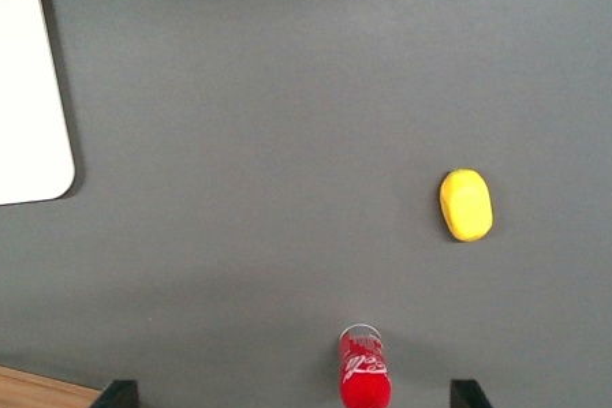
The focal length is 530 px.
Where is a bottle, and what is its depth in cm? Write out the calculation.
Pixel: (365, 386)
Edges: (340, 388), (389, 386)
Span in the image = √((389 - 340)² + (388 - 386)²) = 49 px
Physical span ≈ 4.8 cm
Distance from the camera = focal length · physical span / span in the image = 530 · 4.8 / 49 = 51.9 cm
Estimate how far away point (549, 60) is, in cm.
58.0
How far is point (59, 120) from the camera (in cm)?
59.1
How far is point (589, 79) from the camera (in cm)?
58.3
